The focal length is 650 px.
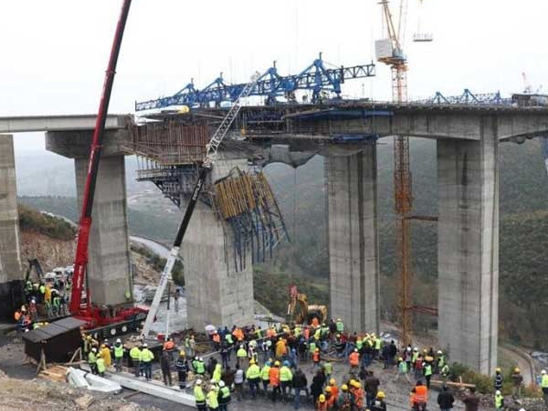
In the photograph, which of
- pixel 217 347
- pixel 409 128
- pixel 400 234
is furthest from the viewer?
pixel 400 234

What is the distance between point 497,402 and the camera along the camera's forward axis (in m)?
22.9

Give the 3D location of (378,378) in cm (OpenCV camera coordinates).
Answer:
(428, 710, 2679)

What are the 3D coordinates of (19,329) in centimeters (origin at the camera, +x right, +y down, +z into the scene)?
(-1307, 639, 3265)

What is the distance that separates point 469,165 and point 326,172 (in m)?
10.0

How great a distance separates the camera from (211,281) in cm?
3487

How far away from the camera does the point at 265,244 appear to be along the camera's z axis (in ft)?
115

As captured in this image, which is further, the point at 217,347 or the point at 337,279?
the point at 337,279

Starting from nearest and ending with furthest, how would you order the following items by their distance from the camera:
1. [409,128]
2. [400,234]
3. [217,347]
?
[217,347] < [409,128] < [400,234]

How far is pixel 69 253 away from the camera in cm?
6520

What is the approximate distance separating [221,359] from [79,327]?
621 centimetres

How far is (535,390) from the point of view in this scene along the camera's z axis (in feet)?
96.1

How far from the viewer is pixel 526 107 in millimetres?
42067

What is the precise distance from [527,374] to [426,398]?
149 ft

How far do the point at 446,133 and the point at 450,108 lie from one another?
1.95 m

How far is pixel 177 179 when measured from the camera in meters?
35.6

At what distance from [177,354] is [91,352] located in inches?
162

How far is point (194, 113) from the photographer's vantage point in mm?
39924

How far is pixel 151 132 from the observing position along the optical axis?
125 feet

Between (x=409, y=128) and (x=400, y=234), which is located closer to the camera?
(x=409, y=128)

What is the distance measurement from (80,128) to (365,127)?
1686 centimetres

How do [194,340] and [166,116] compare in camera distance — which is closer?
[194,340]

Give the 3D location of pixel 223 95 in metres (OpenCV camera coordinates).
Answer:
(-3.59, -7.84, 45.81)
